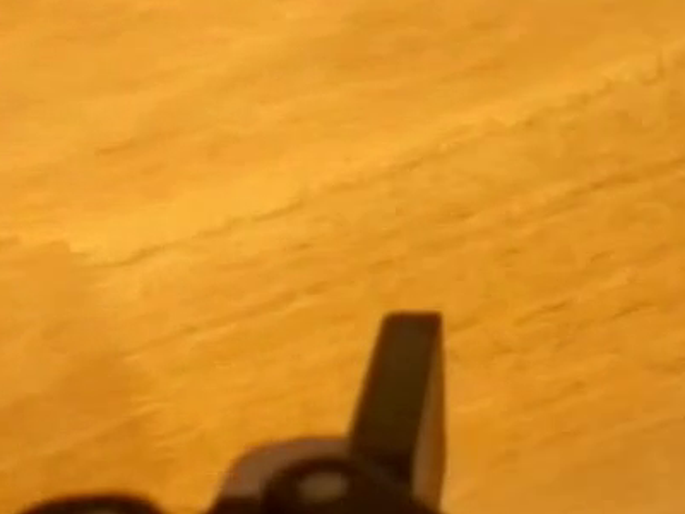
1. How much is the distance from pixel [350, 95] to pixel [509, 98]? Answer in cm. Digits only.
3.7
2. What's the spatial distance between pixel [641, 319] and pixel [480, 228]? Answer in cm. Digits only.
4.5
3. In this picture, how far from the camera is pixel [663, 377]? Answer in cm. Digits only.
29.7
4. Depth to pixel [480, 228], please. Answer in cm. Digits only.
29.6
5. Looking at this photo, what's the depth of pixel [223, 60]? Answer in cm. Digits only.
29.5
6. For this image, determine the depth of pixel [350, 95]. Answer in cm. Digits only.
29.3
7. Estimate the camera's range to pixel [641, 319]. Answer in cm. Digits only.
29.5
